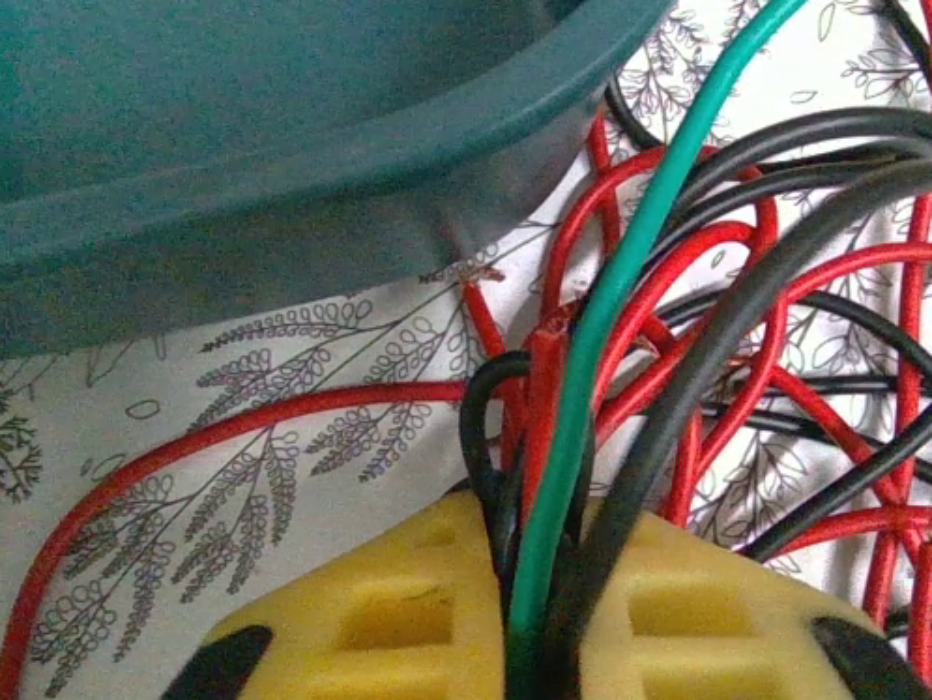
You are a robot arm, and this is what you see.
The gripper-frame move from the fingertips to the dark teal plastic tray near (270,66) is 2 inches to the left, 2 inches up and 3 inches forward.
